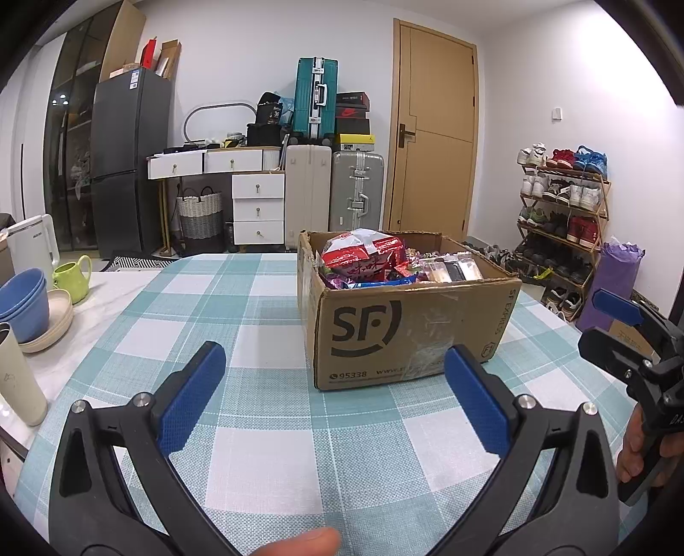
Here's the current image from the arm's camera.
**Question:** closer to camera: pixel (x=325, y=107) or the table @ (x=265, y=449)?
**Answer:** table @ (x=265, y=449)

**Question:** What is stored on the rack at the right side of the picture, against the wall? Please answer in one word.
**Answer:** Shoes

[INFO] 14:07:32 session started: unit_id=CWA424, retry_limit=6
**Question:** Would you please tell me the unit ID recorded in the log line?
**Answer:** The unit ID is CWA424.

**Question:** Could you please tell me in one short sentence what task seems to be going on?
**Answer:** Someone seems to be using hand-held grippers to handle the packets in the box on the table.

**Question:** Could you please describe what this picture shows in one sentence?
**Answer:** A gripper's fingers with blue pads reach over a table with a checkered cloth, where an open cardboard box full of packets sits in a room with suitcases, a fridge and a shoe rack.

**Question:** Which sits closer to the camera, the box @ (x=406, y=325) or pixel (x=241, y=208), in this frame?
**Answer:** box @ (x=406, y=325)

